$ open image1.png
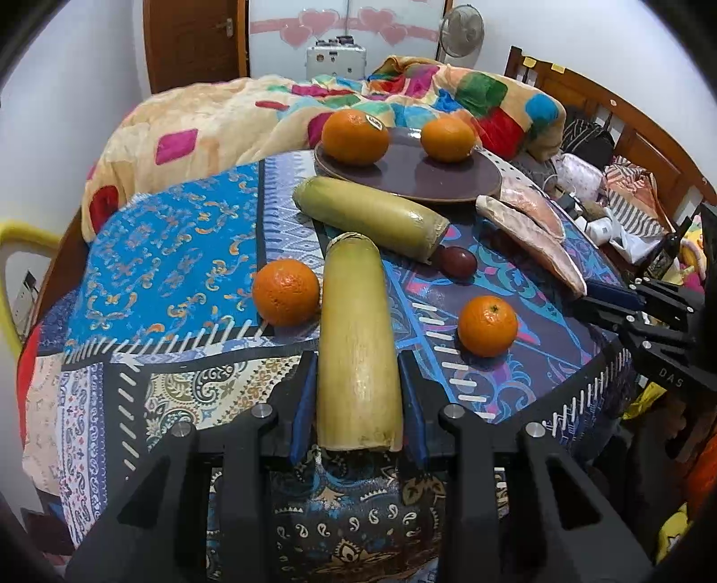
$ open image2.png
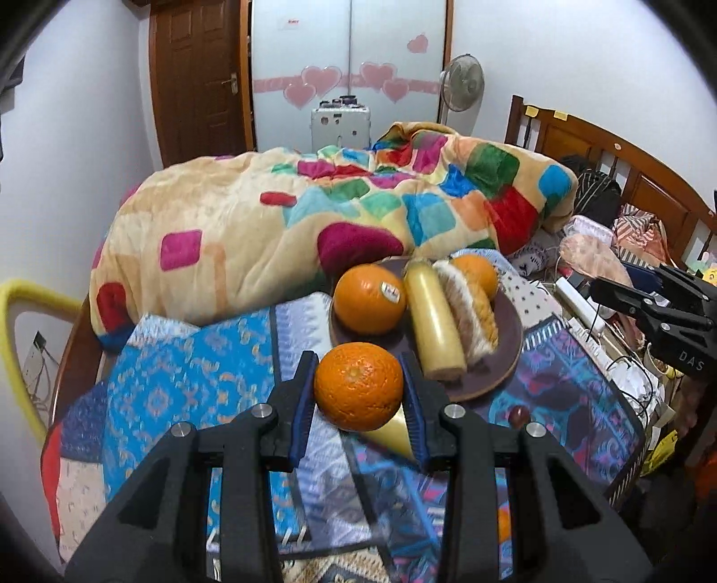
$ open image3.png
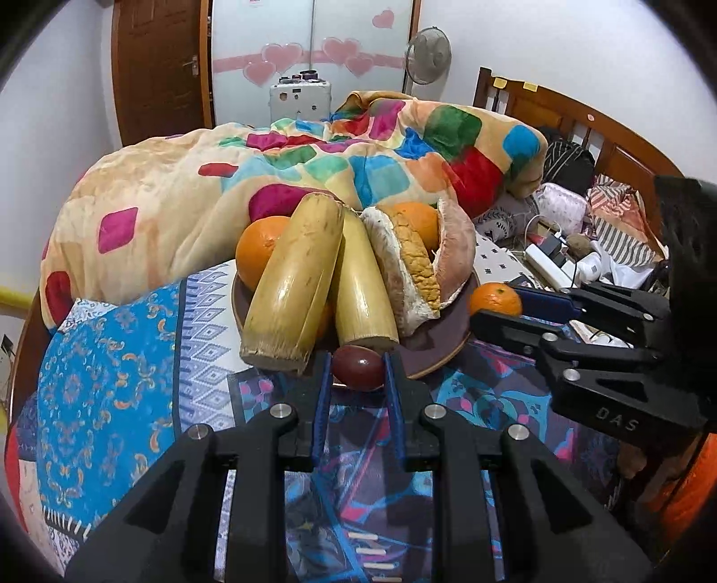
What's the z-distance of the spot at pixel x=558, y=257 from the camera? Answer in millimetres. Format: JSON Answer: {"value_mm": 537}
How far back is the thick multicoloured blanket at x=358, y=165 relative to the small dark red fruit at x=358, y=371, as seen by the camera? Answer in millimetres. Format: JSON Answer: {"value_mm": 385}
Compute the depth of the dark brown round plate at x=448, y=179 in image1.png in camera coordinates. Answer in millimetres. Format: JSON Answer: {"value_mm": 256}
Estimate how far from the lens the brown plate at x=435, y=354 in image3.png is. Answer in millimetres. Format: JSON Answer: {"value_mm": 163}
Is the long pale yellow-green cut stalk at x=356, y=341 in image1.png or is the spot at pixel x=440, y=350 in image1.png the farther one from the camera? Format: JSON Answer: {"value": "spot at pixel x=440, y=350 in image1.png"}
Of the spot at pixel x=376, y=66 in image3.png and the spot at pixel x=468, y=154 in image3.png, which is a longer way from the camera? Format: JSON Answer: {"value": "spot at pixel x=376, y=66 in image3.png"}
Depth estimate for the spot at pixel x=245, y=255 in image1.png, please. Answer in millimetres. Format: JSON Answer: {"value_mm": 182}
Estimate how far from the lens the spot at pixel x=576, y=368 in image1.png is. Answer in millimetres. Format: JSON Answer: {"value_mm": 129}
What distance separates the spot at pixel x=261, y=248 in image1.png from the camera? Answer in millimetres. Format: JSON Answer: {"value_mm": 188}
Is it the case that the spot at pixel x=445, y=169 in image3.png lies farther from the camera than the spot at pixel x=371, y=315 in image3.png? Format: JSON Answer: {"value": true}
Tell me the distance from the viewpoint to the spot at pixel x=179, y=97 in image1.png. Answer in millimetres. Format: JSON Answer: {"value_mm": 459}
